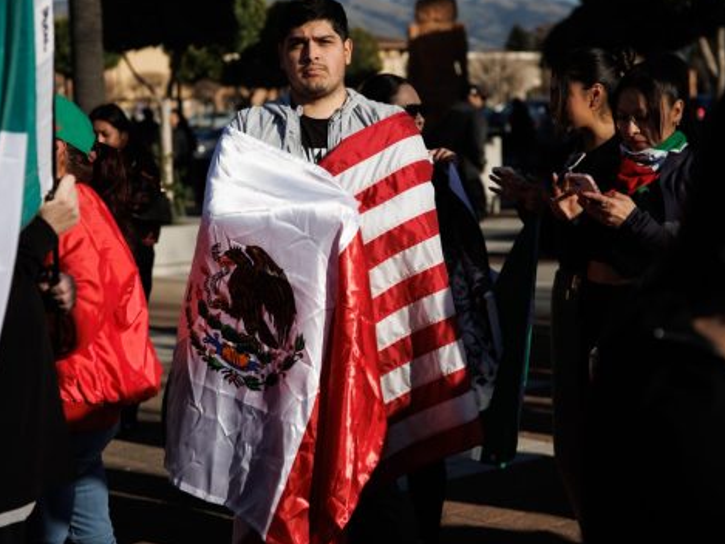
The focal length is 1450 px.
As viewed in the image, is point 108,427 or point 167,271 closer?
point 108,427

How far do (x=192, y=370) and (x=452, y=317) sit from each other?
0.83 m

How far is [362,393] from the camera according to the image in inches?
168

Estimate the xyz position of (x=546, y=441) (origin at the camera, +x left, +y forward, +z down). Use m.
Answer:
(-0.91, 7.23, 0.84)

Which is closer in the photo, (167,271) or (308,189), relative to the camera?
(308,189)

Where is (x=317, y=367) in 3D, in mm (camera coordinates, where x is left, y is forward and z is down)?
(131, 4233, 277)

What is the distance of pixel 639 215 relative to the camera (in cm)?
434

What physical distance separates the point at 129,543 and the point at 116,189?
1450mm

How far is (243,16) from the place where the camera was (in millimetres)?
30671

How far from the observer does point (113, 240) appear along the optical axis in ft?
12.6

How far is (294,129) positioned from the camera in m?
4.54

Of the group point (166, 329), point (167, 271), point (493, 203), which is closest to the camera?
point (166, 329)

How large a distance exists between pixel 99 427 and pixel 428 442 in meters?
1.12

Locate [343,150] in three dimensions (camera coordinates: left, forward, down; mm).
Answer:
(57, 4451, -371)

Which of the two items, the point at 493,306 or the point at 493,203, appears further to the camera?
the point at 493,203

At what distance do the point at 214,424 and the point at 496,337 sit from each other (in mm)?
1083

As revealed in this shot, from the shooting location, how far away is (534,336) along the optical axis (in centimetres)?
1076

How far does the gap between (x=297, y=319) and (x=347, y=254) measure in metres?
0.24

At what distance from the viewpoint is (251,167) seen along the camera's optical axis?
4.41 meters

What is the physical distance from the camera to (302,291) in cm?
424

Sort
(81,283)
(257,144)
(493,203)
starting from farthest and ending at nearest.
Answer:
1. (493,203)
2. (257,144)
3. (81,283)

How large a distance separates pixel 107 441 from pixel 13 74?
1.36 meters

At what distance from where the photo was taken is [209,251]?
4.37 metres
